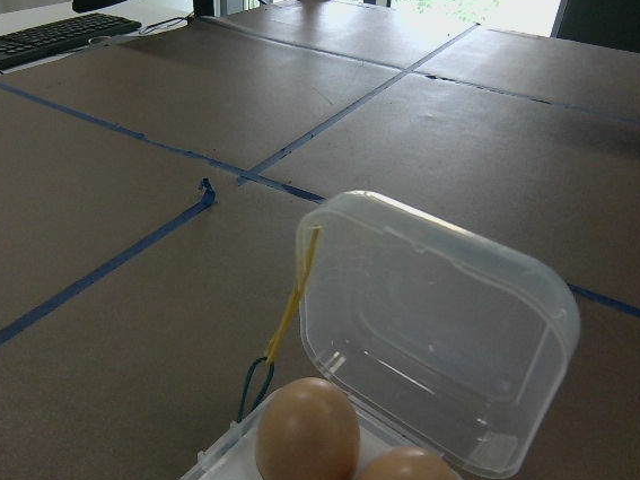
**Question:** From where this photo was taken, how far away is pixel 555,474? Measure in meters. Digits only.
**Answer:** 0.258

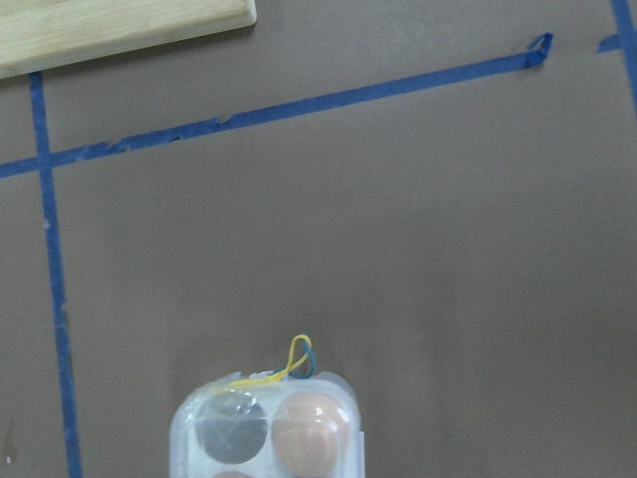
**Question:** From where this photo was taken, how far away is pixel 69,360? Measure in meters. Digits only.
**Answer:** 0.319

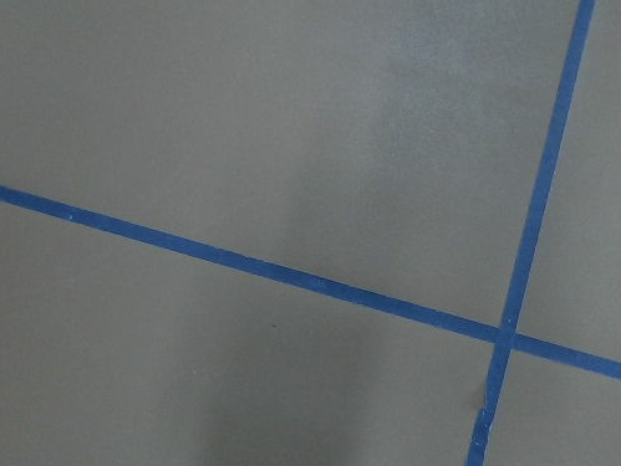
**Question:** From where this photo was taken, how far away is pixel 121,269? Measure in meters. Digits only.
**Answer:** 0.377

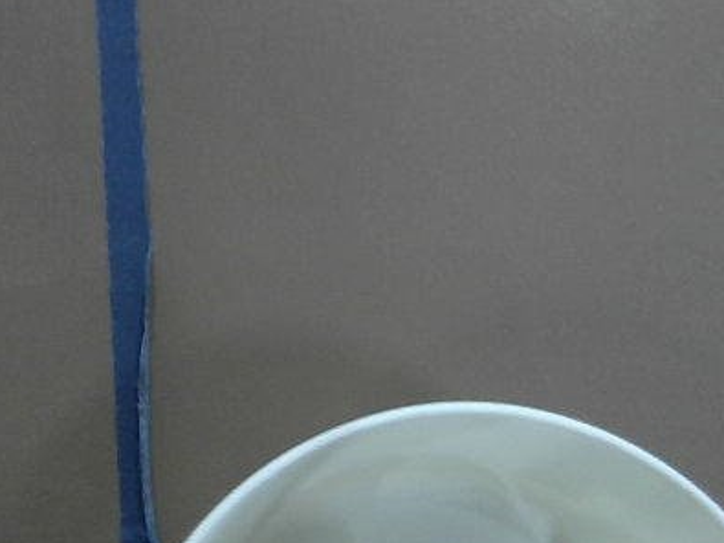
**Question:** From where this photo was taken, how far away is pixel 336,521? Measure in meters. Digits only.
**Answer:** 0.179

